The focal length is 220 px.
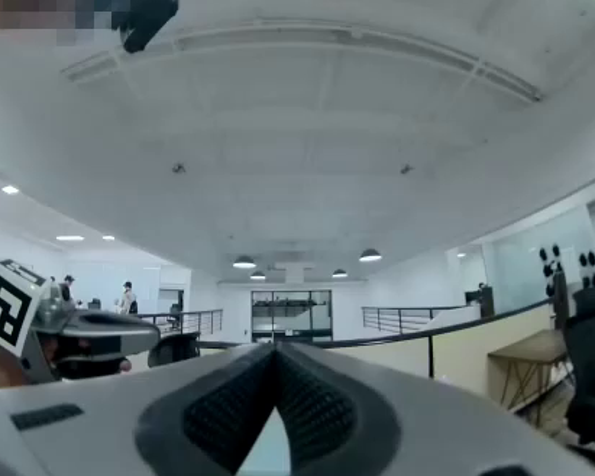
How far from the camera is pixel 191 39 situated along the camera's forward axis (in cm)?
145.9

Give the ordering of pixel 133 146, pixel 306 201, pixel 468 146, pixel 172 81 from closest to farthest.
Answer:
1. pixel 172 81
2. pixel 133 146
3. pixel 468 146
4. pixel 306 201

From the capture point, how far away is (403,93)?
2300 millimetres

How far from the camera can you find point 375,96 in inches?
93.87

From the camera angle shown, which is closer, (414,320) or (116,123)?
(116,123)

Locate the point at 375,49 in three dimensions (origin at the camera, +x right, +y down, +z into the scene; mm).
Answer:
(774, -1757, 1628)

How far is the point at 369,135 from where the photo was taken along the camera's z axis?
3.077 m

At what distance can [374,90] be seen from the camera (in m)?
2.295

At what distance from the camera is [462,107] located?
2.396 m

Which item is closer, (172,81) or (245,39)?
(245,39)

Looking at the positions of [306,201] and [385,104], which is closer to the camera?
[385,104]

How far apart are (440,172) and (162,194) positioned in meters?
5.595

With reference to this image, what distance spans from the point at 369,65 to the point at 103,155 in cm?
377.5

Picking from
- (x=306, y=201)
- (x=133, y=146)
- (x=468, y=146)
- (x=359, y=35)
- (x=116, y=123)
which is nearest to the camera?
(x=359, y=35)

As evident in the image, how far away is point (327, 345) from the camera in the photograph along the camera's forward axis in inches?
56.10

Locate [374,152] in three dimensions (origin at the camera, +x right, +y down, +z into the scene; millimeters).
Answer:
(1312, -1431, 3480)

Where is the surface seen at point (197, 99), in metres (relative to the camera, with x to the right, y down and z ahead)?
(-1.205, -1.718, 2.241)

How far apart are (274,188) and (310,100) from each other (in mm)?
2164

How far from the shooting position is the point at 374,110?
2.611 metres

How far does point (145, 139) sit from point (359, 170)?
3.702 metres

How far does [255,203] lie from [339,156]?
7.258ft

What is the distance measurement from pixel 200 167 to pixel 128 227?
5.407ft

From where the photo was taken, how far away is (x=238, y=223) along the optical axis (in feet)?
18.570
